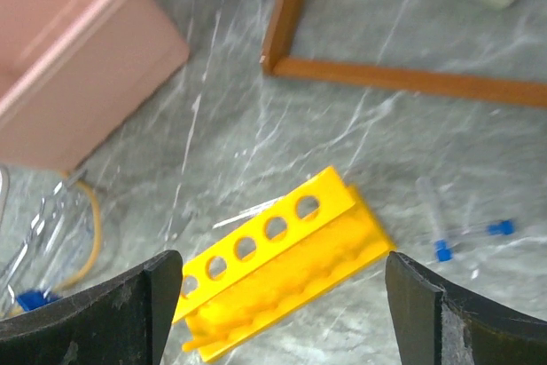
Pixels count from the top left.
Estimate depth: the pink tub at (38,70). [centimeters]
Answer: 36.4 cm
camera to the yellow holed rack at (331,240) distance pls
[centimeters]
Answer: 38.0 cm
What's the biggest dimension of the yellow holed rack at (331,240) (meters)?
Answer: 0.231 m
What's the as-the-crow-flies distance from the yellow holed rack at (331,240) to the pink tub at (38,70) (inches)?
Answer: 12.8 in
